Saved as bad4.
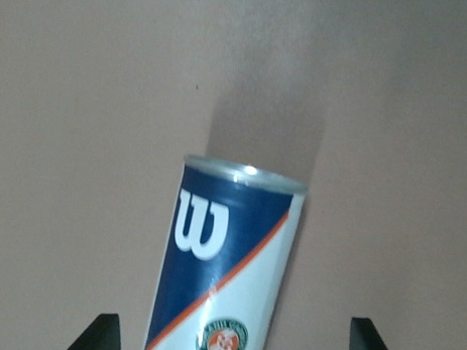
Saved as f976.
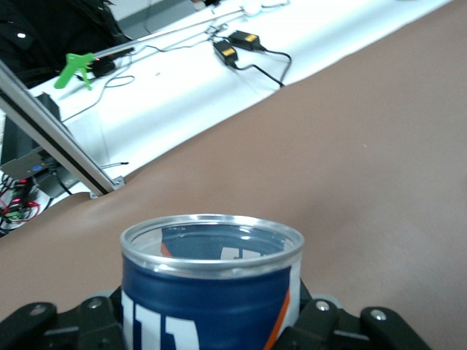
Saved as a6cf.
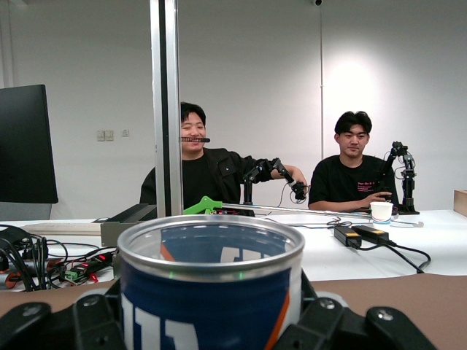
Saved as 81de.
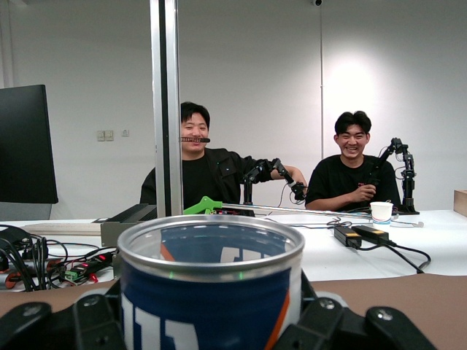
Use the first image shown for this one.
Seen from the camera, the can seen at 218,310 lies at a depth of two hundred seven millimetres.
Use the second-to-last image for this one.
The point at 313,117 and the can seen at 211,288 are three thousand five hundred eighteen millimetres apart.
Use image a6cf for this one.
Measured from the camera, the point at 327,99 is three thousand three hundred seventy-nine millimetres away.
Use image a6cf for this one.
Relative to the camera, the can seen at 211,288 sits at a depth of ninety-one millimetres.
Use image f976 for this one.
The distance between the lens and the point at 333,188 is five hundred seven millimetres.
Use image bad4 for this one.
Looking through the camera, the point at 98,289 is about two hundred ninety-three millimetres away.
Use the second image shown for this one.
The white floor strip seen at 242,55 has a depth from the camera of eight hundred fifty-two millimetres.
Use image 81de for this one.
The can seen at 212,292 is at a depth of ninety-one millimetres.
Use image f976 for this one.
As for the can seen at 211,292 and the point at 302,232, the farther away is the point at 302,232.
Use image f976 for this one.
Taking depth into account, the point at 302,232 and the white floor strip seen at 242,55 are six hundred seven millimetres apart.
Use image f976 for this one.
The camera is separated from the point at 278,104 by six hundred seventy-four millimetres.
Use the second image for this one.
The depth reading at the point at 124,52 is one thousand forty millimetres.
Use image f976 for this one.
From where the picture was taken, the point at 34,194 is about six hundred ninety-five millimetres away.
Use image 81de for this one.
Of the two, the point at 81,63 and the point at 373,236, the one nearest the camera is the point at 373,236.
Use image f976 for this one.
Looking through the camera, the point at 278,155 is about five hundred eighty-one millimetres away.
